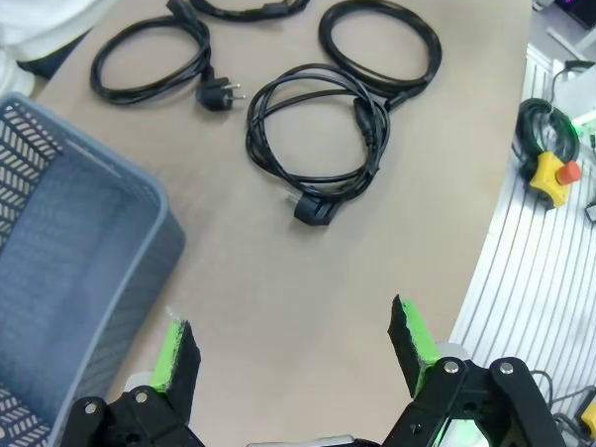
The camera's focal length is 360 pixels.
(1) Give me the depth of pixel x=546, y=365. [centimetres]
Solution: About 51.6 centimetres
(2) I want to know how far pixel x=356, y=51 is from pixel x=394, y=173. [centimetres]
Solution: About 17.5 centimetres
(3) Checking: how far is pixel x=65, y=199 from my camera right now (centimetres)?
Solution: About 35.2 centimetres
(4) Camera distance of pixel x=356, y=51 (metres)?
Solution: About 0.430 metres
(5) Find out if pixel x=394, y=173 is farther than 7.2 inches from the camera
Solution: Yes
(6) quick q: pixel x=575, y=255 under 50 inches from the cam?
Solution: Yes
